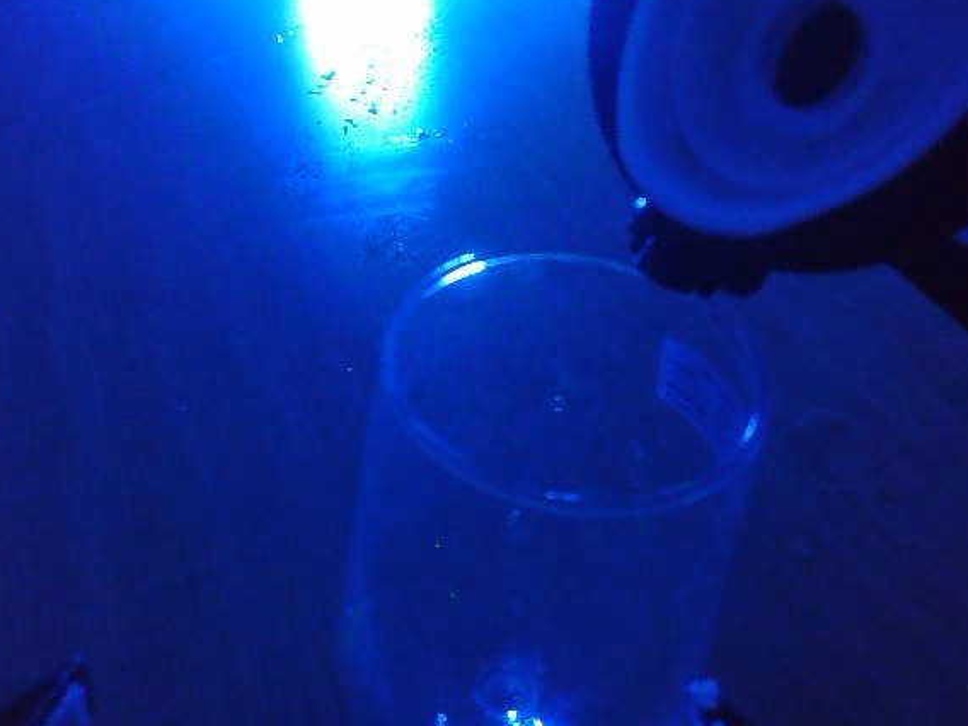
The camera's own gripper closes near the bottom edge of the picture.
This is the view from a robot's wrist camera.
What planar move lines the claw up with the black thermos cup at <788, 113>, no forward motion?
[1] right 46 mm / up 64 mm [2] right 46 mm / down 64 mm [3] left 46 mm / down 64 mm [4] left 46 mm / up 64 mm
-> 1
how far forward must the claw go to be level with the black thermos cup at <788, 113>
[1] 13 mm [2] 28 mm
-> 2
